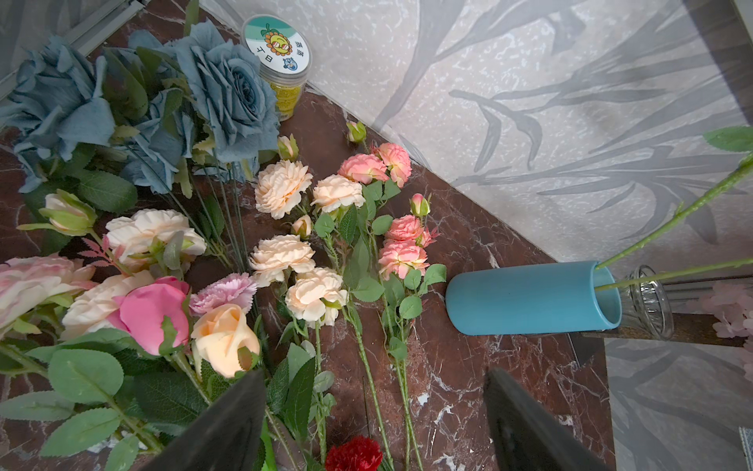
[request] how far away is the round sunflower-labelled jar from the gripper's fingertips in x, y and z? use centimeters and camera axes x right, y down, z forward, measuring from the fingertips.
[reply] (-11.8, -26.8, 22.7)
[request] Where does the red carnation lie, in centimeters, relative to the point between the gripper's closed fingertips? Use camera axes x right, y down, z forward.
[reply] (-1.7, 17.1, 18.5)
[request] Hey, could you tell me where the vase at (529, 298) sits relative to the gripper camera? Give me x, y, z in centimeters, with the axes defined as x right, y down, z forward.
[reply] (19.8, 7.7, 33.7)
